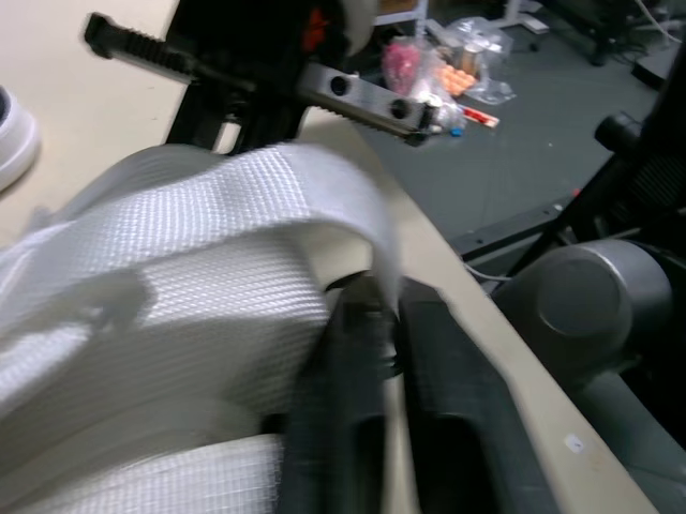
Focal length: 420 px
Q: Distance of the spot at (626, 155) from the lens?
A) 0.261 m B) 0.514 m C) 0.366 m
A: B
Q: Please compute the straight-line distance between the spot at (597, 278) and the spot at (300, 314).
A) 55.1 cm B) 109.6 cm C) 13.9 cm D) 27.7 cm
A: D
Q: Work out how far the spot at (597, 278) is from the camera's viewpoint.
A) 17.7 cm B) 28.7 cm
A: B
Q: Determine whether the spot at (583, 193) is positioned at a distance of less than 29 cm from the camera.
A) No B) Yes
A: A
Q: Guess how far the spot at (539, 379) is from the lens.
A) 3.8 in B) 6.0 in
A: B
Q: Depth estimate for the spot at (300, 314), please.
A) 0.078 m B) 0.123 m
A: A
